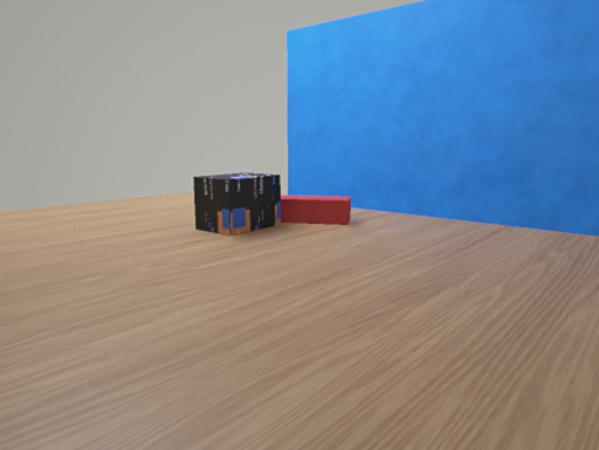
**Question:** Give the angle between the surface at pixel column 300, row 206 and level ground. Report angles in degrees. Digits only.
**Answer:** 90

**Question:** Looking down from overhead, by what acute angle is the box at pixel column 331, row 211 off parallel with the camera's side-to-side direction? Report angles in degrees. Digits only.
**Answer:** 12

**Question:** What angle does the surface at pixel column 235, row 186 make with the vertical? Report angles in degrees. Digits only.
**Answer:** 0

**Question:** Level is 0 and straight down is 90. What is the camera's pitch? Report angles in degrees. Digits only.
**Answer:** 11

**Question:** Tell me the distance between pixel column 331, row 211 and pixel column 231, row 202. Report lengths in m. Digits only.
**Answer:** 0.17

